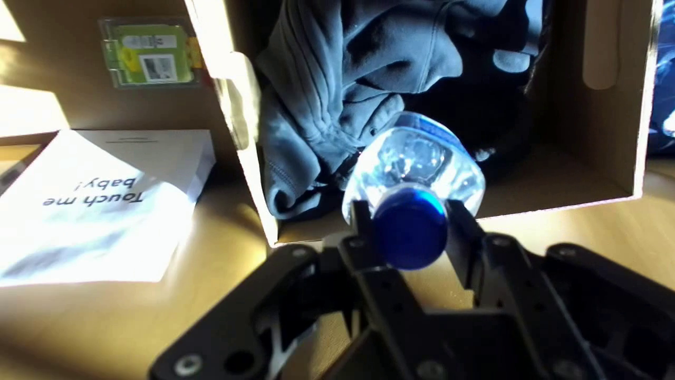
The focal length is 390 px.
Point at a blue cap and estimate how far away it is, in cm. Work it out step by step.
Position in the image: (408, 218)
Endpoints: (406, 187), (414, 269)
Span in the image = sqrt((414 - 406)**2 + (269 - 187)**2) = 82 px
True span ~ 3.4 cm
Depth = focal length * true span / span in the image = 390 * 3.4 / 82 = 16.2 cm
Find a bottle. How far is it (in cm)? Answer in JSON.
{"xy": [415, 169], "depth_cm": 19.1}
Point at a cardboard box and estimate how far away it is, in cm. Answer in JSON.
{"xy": [582, 169], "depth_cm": 44.6}
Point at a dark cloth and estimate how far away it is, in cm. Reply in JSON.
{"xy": [357, 51], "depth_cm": 40.8}
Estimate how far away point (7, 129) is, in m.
0.633
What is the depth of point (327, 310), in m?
0.121
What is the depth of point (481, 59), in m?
0.426
